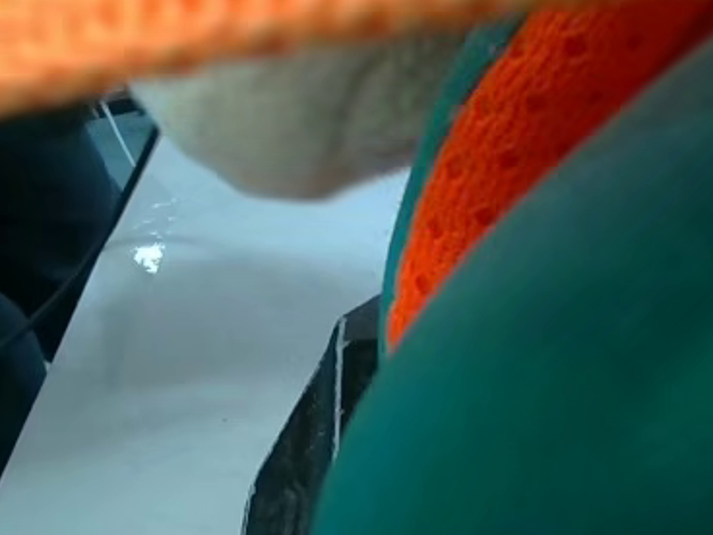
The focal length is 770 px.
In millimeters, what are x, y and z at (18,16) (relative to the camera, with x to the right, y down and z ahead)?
(-19, -14, 42)

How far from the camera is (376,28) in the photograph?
1.52 inches

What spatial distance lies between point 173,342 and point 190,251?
0.059 m

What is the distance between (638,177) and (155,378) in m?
0.288

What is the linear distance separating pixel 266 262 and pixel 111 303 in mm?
73

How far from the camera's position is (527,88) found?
5.8 centimetres

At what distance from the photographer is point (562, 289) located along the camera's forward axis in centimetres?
5.0

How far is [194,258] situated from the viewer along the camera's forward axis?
36.5 centimetres

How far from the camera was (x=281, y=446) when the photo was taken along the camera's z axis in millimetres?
74

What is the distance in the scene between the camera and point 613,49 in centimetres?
5.5

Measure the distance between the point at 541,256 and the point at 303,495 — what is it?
0.032 m

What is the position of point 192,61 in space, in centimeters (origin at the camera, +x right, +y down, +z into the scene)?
(-0.9, -1.1, 4.1)

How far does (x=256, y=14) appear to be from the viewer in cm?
3.9

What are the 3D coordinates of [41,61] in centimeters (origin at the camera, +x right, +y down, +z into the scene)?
(-1.7, -1.1, 4.1)

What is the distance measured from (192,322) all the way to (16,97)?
0.298 meters

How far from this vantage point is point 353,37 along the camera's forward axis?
40mm

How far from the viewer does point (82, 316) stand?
0.346 metres

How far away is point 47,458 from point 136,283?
0.306 feet
